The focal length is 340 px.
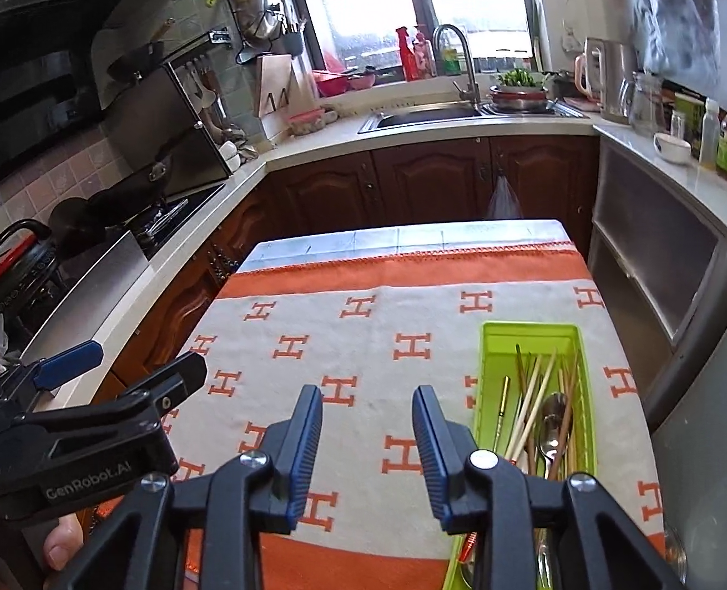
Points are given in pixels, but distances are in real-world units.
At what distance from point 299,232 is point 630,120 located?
46.99 inches

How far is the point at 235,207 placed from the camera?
84.5cm

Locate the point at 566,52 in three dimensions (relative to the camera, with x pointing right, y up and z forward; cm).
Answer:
(87.1, 106.3, 98.7)

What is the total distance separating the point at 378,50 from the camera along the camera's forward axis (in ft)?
4.25

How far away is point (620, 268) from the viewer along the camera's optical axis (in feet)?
2.62

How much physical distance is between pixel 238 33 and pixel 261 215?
70.5 cm

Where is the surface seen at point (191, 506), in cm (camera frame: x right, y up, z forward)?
(-4.0, -4.8, 5.9)

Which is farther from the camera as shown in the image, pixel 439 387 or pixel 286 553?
pixel 439 387

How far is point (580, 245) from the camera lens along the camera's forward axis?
104.4cm

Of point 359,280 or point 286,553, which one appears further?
point 359,280

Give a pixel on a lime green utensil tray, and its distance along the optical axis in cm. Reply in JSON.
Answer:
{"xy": [491, 335], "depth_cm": 36.9}

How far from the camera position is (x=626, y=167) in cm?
66.0

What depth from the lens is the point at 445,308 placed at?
0.47 meters

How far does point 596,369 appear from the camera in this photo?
1.062ft

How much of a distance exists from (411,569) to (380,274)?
0.43 meters

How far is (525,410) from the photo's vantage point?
0.29 meters

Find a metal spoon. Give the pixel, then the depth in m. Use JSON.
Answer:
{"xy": [551, 425], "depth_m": 0.272}

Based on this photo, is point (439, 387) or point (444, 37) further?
point (444, 37)

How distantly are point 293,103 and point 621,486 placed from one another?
1542 millimetres
